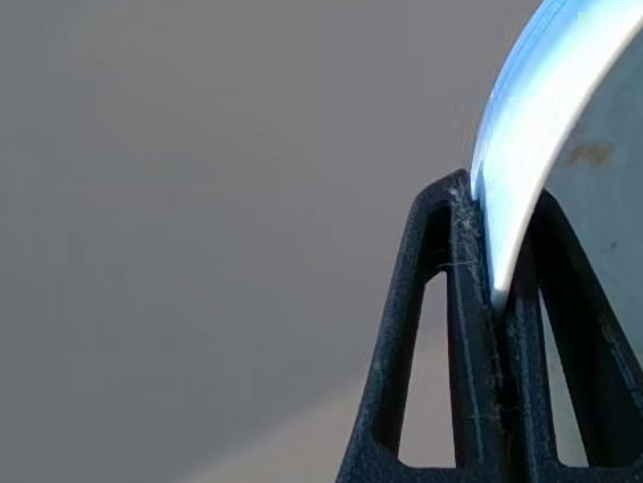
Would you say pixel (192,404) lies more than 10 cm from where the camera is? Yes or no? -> yes
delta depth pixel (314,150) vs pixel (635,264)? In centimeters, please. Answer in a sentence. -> It's 13.8 cm farther away.
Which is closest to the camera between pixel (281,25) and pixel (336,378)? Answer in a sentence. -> Pixel (336,378) is closer to the camera.
